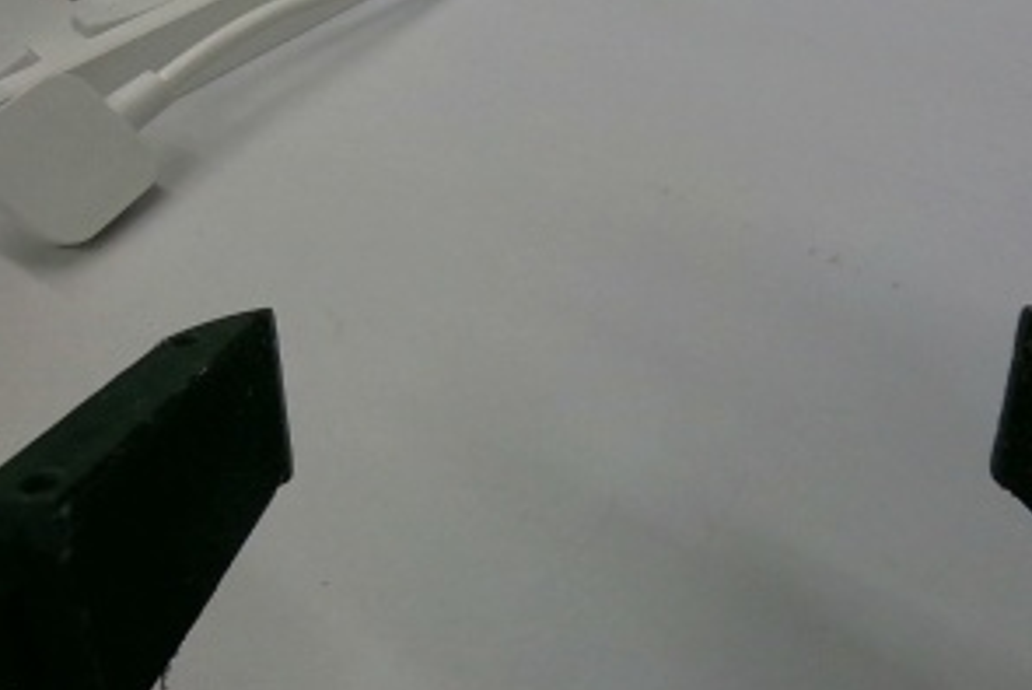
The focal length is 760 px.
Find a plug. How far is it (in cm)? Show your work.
Position in the image: (54, 155)
Edges: (3, 209), (116, 109)
Size in pixels = √((116 − 3)² + (209 − 109)²) = 151 px
Physical size ≈ 3.7 cm
Depth = focal length × physical size ÷ size in pixels = 760 × 3.7 ÷ 151 = 18.6 cm
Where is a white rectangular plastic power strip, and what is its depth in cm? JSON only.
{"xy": [92, 12], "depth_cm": 23.8}
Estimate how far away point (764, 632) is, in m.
0.12
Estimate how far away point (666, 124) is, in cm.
21.8
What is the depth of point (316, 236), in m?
0.20
